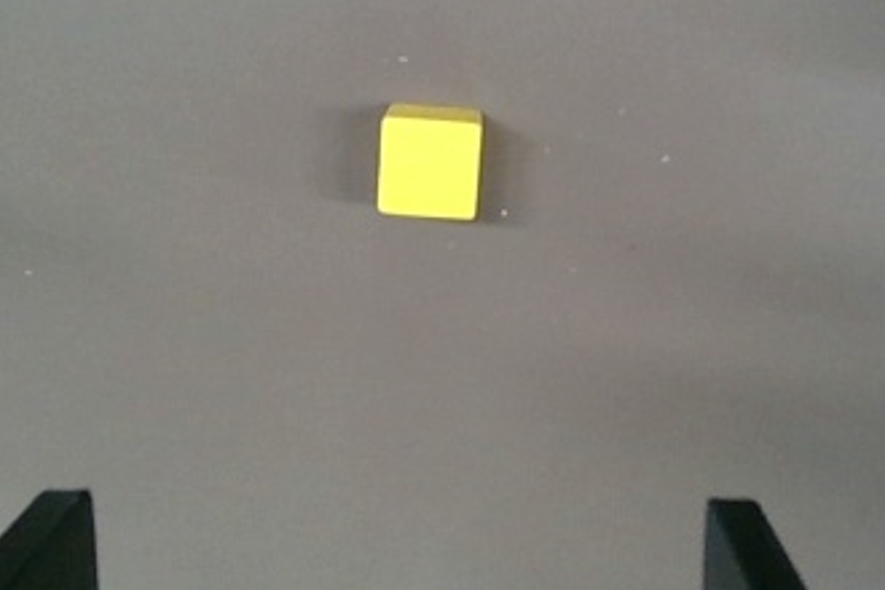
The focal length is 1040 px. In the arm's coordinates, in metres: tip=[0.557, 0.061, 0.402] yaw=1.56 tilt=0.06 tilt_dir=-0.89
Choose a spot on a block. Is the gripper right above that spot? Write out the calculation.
Block: pixel (430, 162)
Going straight down, the gripper lands at: (487, 139)
Offset right in the picture ≈ -0.027 m
Offset up in the picture ≈ -0.004 m
Picture right, in the arm's axes = (cos(yaw), sin(yaw)) = (cos(1.56), sin(1.56)) = (0.011, 1.000)
Picture up, in the arm's axes = (-sin(yaw), cos(yaw)) = (-1.000, 0.011)
Move = offset right × picture right + offset up × picture up = -0.027 × (0.011, 1.000) + (-0.004) × (-1.000, 0.011) = (0.004, -0.027) m
Target = tip + move = (0.557, 0.061) + (0.004, -0.027) = (0.561, 0.034) m
Length of the move = √(0.004² + (-0.027)²) = 0.027 m
Lined up (within 0.02 m)? 0.027 ≥ 0.02, so no
